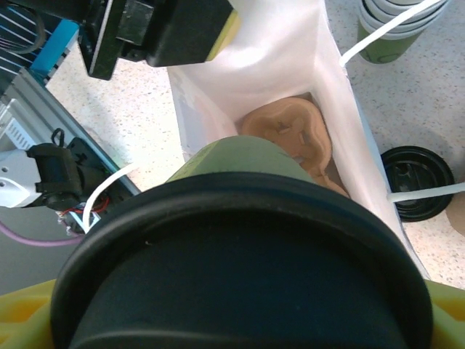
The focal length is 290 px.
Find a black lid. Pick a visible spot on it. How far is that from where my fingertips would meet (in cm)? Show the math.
Where the fingertips would meet: at (237, 283), depth ≈ 9.3 cm
Black lid: at (241, 246), depth ≈ 5.7 cm
Ahead = object depth − fingertip depth = 5.7 − 9.3 = -3.6 cm
Right of the fingertips ≈ 0.0 cm
Down from the fingertips ≈ -2.1 cm
Total distance = √(ahead² + right² + down²) = √((-3.6)² + 0.0² + (-2.1)²) = 4.2 cm
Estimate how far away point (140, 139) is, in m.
0.50
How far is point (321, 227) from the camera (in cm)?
6.0
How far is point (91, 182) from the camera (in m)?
0.46
